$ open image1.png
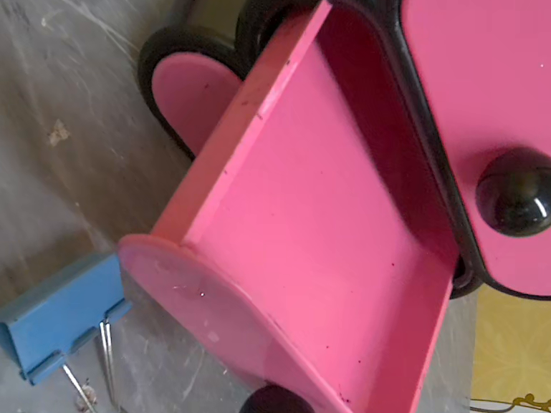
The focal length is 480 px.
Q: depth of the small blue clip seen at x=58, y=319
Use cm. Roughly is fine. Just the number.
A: 17
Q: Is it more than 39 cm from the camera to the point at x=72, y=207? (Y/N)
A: N
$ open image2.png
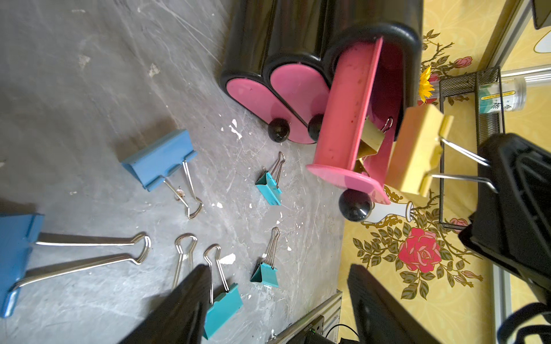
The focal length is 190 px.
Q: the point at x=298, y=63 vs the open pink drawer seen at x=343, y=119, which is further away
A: point at x=298, y=63
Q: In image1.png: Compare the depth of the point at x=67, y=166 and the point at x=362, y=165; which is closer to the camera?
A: point at x=67, y=166
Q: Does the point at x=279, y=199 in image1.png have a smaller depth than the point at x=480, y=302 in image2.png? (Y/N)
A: Y
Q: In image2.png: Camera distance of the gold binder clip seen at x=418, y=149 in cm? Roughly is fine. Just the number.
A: 13
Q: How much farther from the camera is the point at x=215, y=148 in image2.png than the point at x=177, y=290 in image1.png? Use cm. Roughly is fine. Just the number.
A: 8
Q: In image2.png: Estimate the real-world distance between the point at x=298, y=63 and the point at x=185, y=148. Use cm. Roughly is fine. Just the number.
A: 12
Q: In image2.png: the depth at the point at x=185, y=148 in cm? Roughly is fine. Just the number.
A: 17
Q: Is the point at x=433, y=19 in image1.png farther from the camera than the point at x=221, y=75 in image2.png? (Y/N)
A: N
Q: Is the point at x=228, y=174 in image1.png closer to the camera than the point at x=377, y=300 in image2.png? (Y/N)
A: N
